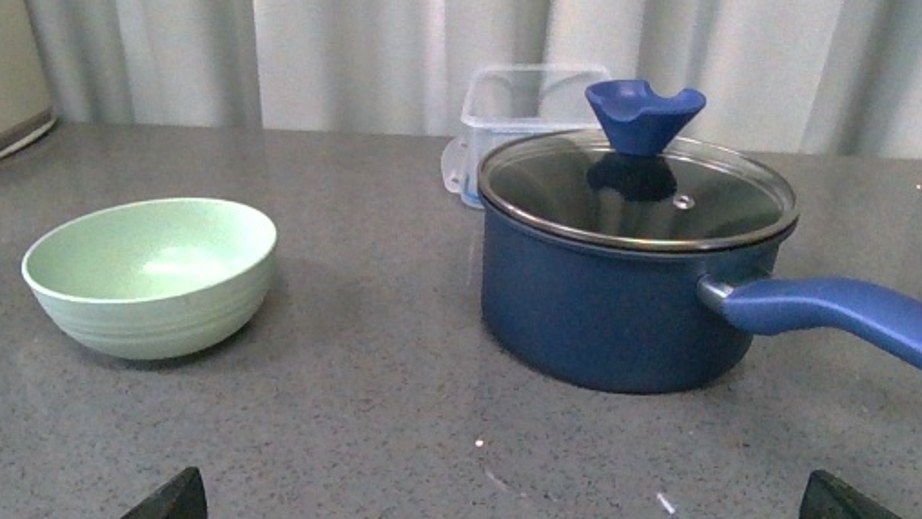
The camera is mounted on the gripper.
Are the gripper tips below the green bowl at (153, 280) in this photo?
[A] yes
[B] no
A
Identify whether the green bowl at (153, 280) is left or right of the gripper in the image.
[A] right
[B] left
B
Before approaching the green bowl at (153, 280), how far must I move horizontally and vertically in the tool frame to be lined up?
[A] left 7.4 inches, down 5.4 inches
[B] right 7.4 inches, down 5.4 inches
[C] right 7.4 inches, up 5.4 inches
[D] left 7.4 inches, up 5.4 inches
A
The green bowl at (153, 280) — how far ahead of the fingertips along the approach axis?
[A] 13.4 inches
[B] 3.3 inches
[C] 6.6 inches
A
